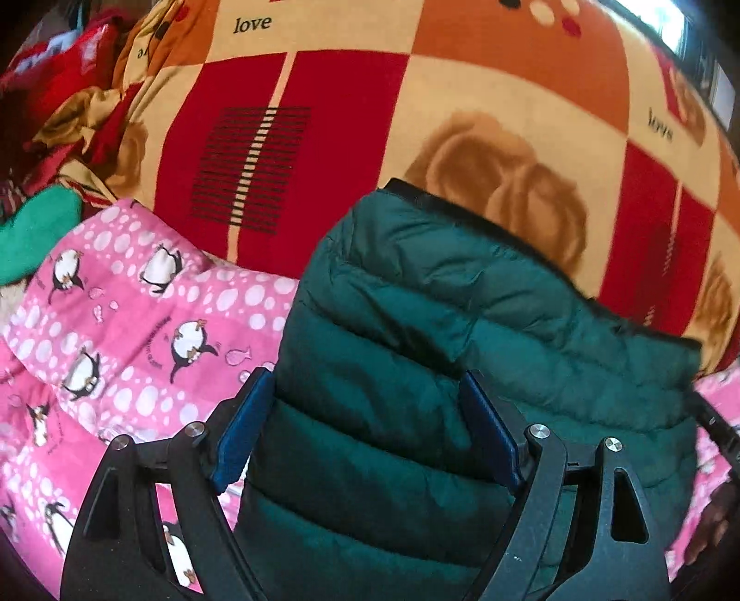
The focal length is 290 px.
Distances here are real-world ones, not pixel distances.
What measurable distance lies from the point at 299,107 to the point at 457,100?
0.520 ft

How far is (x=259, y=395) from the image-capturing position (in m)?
0.10

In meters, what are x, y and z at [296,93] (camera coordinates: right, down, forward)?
(-0.075, -0.222, 0.234)

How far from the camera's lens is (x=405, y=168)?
0.24m

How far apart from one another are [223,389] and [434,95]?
0.31m

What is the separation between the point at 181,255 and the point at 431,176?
262 mm

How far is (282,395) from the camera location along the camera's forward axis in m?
0.12

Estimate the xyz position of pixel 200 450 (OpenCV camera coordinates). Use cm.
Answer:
(-4.7, 4.2, 6.3)

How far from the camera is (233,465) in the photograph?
69mm

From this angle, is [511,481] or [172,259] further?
[172,259]

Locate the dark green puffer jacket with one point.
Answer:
[416,370]

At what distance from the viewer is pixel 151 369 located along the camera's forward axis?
17.2 cm

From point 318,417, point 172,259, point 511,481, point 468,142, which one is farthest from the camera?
point 172,259

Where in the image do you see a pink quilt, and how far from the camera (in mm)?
[138, 323], 196 mm

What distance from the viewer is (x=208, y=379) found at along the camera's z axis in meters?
0.18

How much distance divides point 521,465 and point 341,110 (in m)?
0.30

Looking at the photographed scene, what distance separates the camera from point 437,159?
0.23 meters

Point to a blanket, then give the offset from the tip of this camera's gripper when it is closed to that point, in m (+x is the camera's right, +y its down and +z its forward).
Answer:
(462,83), offset (0.092, -0.246, 0.071)

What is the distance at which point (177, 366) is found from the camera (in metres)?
0.18

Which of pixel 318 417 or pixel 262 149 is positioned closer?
pixel 318 417
